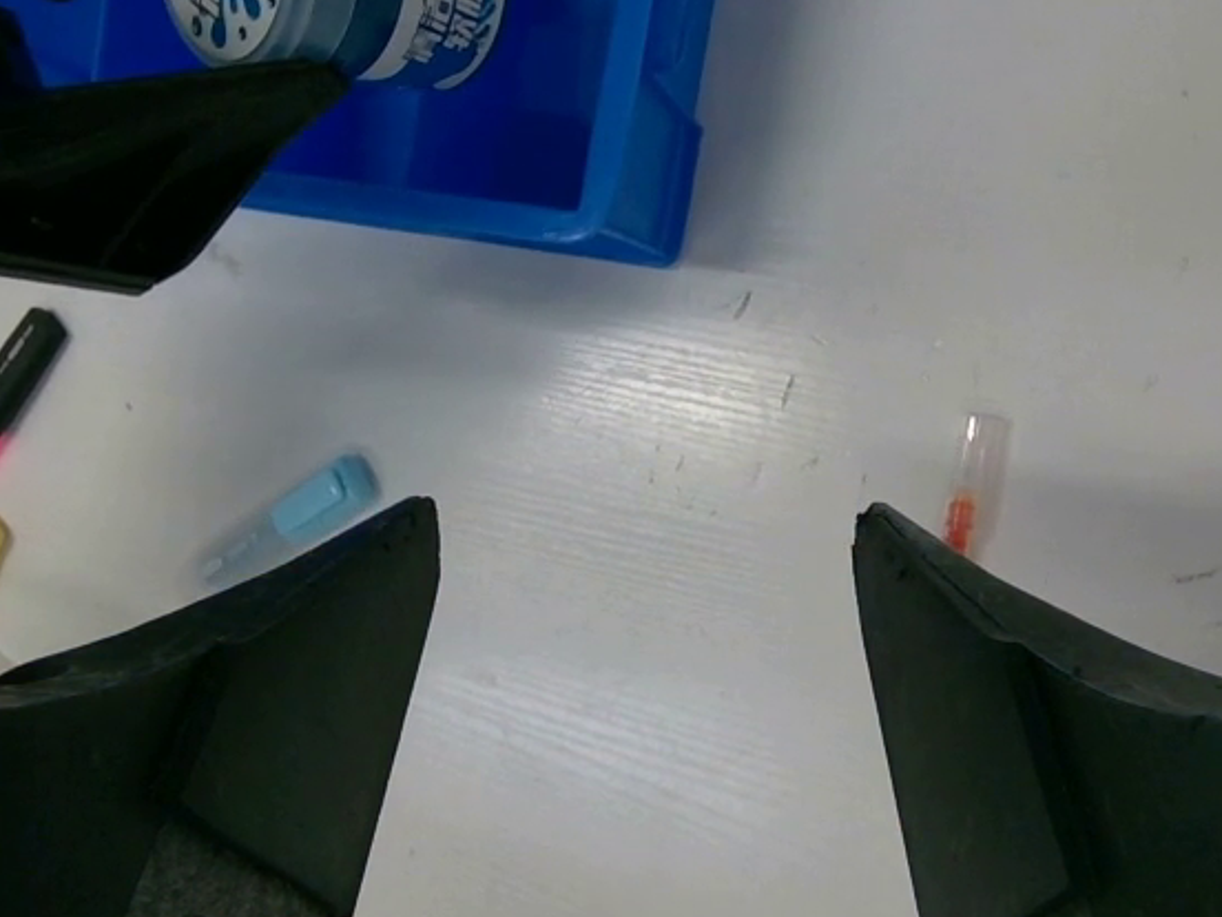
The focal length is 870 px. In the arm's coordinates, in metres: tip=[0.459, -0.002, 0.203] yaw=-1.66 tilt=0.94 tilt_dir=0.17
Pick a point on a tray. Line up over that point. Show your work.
Tray: pixel (614, 149)
Where the gripper would land: (828, 473)
Error right in the image: about -0.048 m
Error up in the image: about 0.098 m
Image right, in the arm's axes = (cos(yaw), sin(yaw)) = (cos(-1.66), sin(-1.66)) = (-0.089, -0.996)
Image up, in the arm's axes = (-sin(yaw), cos(yaw)) = (0.996, -0.089)
Move = error right * image right + error up * image up = -0.048 * (-0.089, -0.996) + 0.098 * (0.996, -0.089) = (0.102, 0.039) m
Target = tip + move = (0.459, -0.002) + (0.102, 0.039) = (0.561, 0.037) m
Length of the move = sqrt(0.102^2 + 0.039^2) = 0.109 m
Lined up before moving (within 0.02 m)? 0.109 >= 0.02, so no
